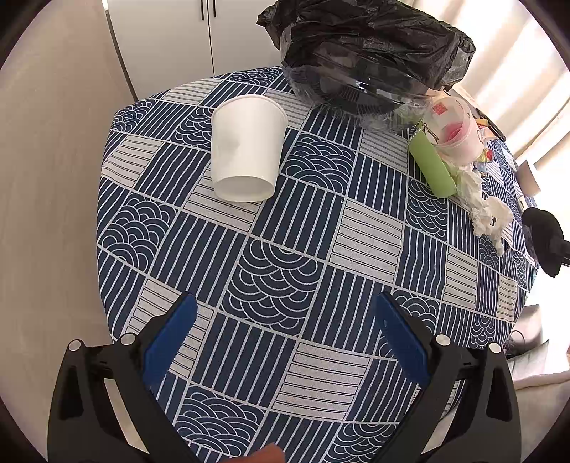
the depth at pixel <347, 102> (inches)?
About 8.7 in.

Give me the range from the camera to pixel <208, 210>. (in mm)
About 204 mm.

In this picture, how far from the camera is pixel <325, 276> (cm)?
About 19.4 cm.

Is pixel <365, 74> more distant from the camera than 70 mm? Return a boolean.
True

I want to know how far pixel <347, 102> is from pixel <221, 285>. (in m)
About 0.245 m.

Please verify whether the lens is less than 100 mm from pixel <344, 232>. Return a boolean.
False

